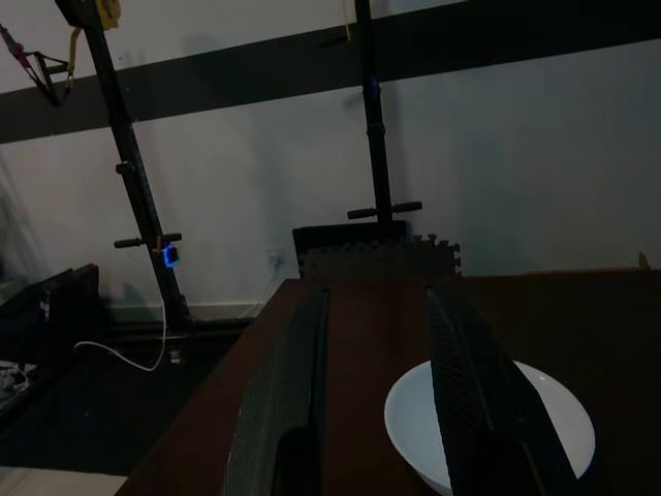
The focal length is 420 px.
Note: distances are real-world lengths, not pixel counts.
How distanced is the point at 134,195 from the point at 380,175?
778 millimetres

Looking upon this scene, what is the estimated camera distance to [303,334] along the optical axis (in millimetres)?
81

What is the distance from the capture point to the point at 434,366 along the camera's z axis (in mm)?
95

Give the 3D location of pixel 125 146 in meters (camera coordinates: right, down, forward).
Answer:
(-0.646, -0.299, 1.290)

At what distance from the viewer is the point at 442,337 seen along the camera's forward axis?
3.50 inches

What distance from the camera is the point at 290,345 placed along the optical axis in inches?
3.06

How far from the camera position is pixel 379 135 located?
120.1 cm

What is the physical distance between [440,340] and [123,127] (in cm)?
142.3

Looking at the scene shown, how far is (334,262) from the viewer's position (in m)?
1.317

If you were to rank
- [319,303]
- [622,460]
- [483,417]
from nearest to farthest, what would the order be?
[483,417] < [319,303] < [622,460]

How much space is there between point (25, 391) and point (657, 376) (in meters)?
1.682

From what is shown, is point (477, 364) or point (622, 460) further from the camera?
point (622, 460)

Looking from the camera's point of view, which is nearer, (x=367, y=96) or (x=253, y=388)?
(x=253, y=388)

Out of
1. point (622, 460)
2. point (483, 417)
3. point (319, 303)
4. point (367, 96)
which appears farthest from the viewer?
point (367, 96)

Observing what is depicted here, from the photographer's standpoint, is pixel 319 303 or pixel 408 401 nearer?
pixel 319 303

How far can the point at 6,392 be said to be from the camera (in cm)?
141.3

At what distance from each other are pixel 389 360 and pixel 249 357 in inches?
6.64

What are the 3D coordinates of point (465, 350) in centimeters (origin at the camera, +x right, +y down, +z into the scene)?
(2.5, 2.1, 7.8)

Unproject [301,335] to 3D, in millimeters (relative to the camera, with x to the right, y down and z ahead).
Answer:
(-6, 18, 81)

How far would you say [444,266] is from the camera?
1198 mm

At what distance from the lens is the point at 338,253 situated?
1.312 metres

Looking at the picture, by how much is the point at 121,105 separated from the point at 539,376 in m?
1.369

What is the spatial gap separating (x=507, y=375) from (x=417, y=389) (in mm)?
315
